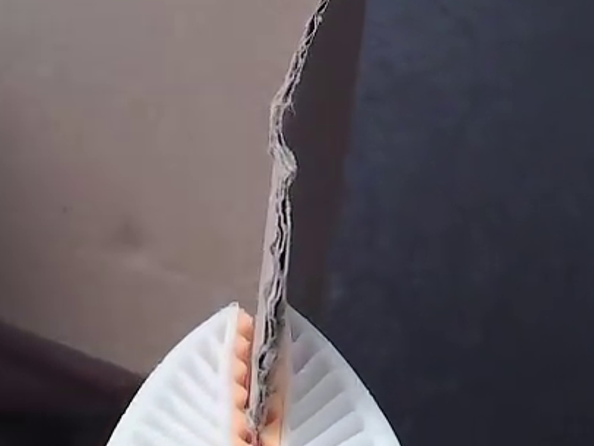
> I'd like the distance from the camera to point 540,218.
32.4 centimetres
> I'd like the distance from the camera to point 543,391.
28.4 centimetres
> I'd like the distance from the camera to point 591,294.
30.1 centimetres
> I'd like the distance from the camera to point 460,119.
36.0 centimetres
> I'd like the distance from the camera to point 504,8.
39.4 centimetres
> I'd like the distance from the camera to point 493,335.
30.1 centimetres
